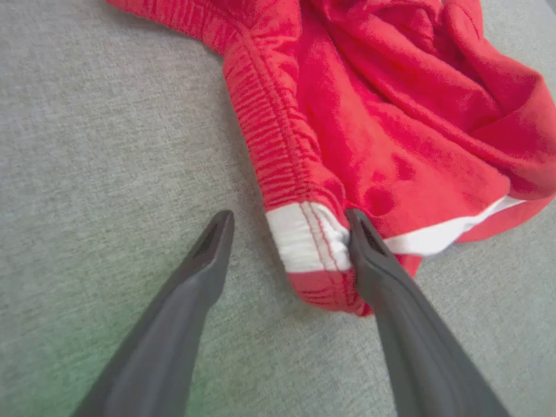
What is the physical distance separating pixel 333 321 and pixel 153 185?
9.6 cm

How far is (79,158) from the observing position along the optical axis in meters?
0.106

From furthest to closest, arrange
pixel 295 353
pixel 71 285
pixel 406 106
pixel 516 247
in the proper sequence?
pixel 516 247, pixel 406 106, pixel 295 353, pixel 71 285

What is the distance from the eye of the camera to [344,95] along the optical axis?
141 millimetres

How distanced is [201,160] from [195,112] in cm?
2.4

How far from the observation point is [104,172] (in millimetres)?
108

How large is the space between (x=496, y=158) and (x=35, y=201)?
207 mm

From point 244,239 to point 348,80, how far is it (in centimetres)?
10.1

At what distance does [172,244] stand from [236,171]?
0.134 feet

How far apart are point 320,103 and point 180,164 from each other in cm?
7.3

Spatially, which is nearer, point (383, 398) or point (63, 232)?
point (63, 232)

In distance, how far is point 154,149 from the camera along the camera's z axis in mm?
117

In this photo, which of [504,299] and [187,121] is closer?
[187,121]

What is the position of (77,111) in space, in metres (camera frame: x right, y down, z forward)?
(-0.080, -0.039, 0.111)

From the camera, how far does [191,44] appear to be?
0.451 feet

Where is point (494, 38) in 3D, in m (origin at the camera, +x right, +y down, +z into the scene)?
(0.202, -0.158, 0.252)

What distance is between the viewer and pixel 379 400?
12.8 centimetres

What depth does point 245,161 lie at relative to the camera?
129 millimetres

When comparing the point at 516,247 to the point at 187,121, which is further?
the point at 516,247

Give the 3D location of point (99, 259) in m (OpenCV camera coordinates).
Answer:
(-0.063, 0.018, 0.100)

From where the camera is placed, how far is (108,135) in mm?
112

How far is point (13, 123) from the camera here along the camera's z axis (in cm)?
10.2

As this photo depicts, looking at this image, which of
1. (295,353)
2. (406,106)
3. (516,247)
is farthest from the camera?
(516,247)
